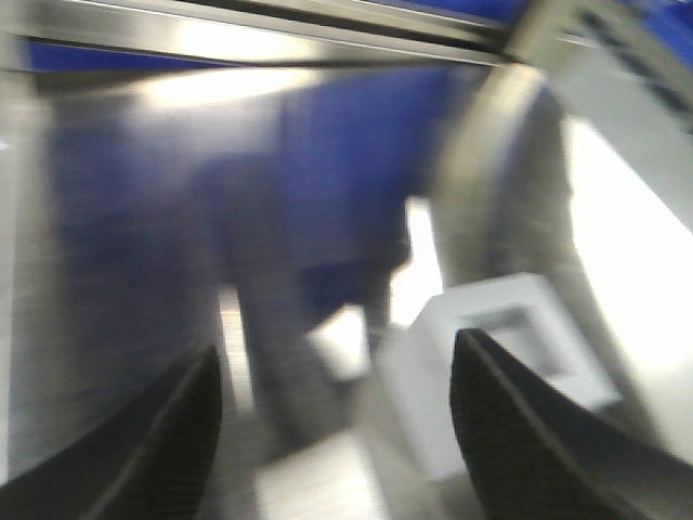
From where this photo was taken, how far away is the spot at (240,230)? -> Close to 41.0 cm.
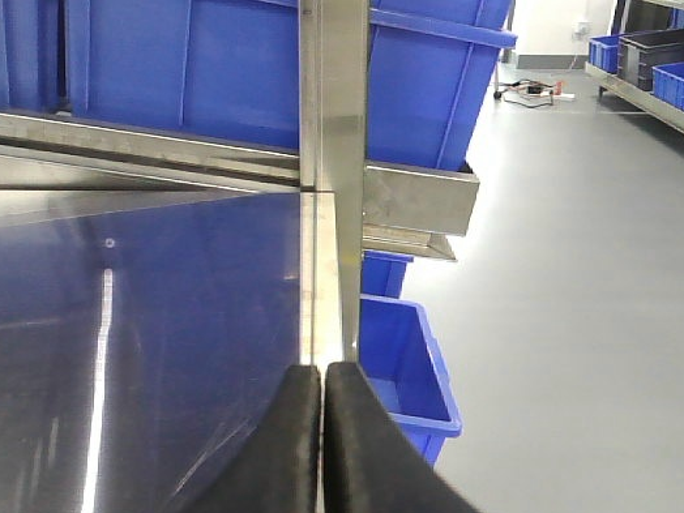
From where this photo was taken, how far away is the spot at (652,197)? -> Close to 280.0 cm.
